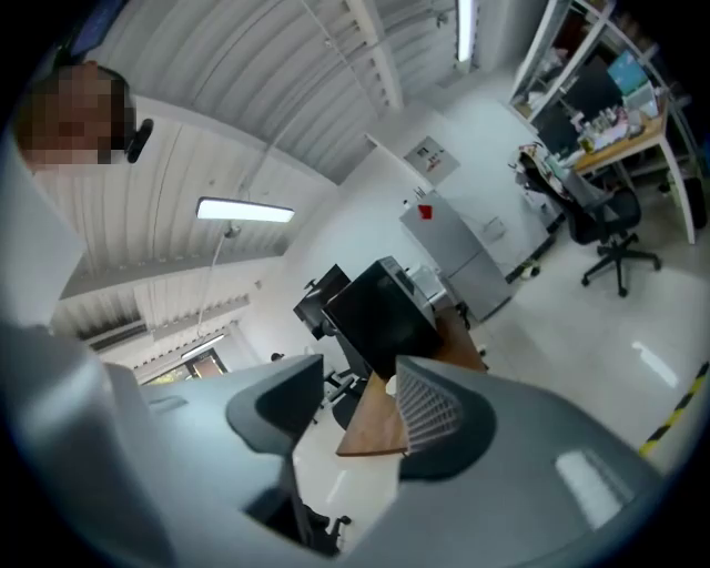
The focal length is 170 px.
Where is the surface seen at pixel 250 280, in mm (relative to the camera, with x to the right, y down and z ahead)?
(-2391, 47, 3344)

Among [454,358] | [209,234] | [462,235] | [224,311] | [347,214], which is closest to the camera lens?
[454,358]

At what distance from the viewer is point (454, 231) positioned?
1547 mm

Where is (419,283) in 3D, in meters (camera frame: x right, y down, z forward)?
(0.527, 0.046, 1.347)

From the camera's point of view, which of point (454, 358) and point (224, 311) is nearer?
point (454, 358)

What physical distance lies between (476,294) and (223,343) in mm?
6096

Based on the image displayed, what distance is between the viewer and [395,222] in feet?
7.384

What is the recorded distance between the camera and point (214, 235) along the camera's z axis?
1.789 m

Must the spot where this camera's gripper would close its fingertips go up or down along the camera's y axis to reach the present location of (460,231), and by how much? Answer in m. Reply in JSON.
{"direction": "up", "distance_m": 0.537}

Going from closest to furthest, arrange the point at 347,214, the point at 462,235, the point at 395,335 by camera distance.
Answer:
1. the point at 395,335
2. the point at 462,235
3. the point at 347,214

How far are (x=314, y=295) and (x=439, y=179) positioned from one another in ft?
7.826

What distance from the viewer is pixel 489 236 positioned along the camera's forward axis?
1.678 m

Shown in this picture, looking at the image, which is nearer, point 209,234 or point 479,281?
point 479,281

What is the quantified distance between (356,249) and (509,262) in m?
2.122

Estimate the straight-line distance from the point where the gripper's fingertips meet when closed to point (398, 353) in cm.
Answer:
68.7

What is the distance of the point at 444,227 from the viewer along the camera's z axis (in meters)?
1.570

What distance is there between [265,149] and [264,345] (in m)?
4.418

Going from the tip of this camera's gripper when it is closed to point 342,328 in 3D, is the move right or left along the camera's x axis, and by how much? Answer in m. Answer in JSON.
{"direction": "left", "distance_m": 0.065}

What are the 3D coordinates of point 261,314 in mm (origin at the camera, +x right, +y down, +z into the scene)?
(-2401, 914, 3778)

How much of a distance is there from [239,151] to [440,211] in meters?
2.130

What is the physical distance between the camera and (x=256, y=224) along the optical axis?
2230 mm

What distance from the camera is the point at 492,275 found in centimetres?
150.0

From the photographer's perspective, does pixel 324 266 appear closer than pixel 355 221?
No

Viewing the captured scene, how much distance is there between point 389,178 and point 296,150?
1.310 meters

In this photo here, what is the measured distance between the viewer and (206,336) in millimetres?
3690

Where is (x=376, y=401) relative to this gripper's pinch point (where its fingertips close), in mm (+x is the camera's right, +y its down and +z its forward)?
(94, 502, 541)

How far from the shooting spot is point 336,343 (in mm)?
2932
